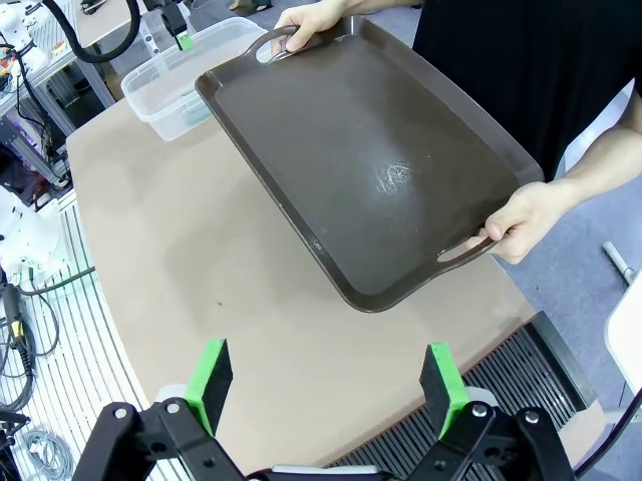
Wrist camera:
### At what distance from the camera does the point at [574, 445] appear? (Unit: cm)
41.8

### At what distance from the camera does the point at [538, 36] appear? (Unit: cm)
37.4

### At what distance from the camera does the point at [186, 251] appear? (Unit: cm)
59.3

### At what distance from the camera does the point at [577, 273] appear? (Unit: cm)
140.3

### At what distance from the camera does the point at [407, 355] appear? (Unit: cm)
50.8

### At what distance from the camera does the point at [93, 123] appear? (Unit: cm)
75.2

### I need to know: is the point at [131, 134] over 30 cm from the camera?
Yep.

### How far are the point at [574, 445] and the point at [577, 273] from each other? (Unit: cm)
128.1

